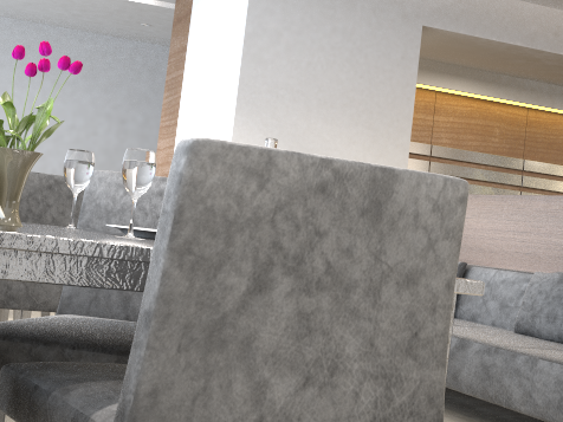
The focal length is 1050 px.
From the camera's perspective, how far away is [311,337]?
3.91 feet

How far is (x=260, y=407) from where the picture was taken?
1.17m

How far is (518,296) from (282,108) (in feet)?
7.44

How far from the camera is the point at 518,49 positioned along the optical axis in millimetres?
7407

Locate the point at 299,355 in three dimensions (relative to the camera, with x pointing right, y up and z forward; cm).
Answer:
(2, -16, 119)

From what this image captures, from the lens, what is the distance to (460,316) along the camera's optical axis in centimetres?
537

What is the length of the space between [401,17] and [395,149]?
89 cm

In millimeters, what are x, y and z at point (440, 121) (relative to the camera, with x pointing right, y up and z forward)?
(1308, 739, 8533)

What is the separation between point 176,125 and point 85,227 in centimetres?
558

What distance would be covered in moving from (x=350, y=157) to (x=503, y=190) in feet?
7.87

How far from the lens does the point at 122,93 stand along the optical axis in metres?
10.8

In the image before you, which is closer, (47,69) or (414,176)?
(414,176)

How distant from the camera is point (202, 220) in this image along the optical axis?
1115mm

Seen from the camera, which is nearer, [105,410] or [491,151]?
[105,410]

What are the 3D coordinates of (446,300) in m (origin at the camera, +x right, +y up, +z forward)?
(0.20, -0.11, 1.27)

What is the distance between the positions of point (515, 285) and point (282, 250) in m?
4.03

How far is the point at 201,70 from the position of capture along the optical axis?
7.30 metres

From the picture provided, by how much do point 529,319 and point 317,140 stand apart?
8.05 feet

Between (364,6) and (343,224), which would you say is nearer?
(343,224)

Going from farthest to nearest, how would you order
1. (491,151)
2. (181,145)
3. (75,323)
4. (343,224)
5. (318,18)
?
(491,151)
(318,18)
(75,323)
(343,224)
(181,145)

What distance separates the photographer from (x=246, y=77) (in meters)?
6.54

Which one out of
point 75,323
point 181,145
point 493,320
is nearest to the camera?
point 181,145

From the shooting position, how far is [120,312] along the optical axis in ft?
7.18
